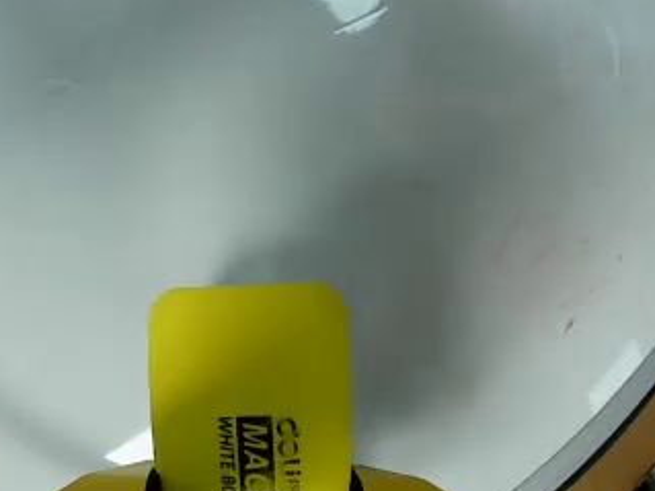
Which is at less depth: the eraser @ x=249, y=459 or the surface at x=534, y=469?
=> The eraser @ x=249, y=459.
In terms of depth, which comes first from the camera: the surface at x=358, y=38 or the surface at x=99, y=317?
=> The surface at x=99, y=317.
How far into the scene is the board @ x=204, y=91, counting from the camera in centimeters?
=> 17.0cm.
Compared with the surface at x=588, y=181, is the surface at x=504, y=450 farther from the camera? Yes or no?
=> No.
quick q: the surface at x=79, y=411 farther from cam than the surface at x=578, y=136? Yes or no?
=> No.
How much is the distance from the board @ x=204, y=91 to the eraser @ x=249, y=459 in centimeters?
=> 14.5cm.
